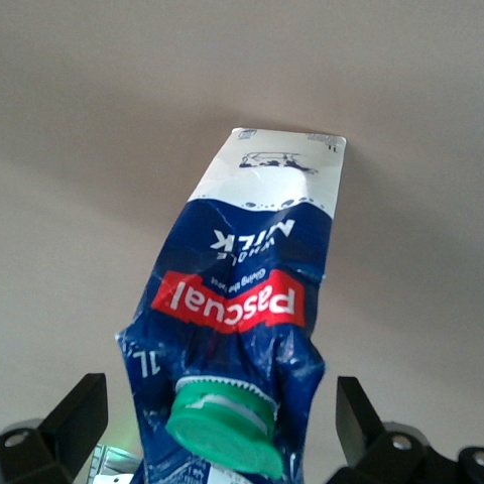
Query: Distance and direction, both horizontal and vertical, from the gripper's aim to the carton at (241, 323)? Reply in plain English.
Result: The gripper is lined up with the carton at (241, 323) once it moves 7mm to the right and 40mm up.
